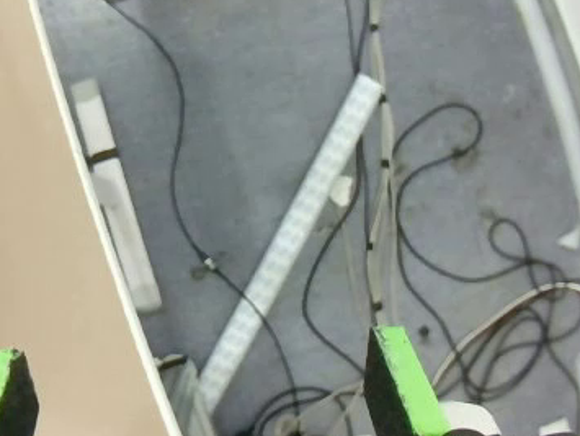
Of the two, the surface at (98,244) and the surface at (164,203), which one is farther back?
Answer:
surface at (164,203)
Estimate, in the real 3D scene, the distance from the surface at (98,244) to the surface at (164,203). Report lengths in meters. Number only.
Answer:
0.88
At what distance from the camera does the surface at (343,23) appear (meters)? Number only.
Answer:
1.28
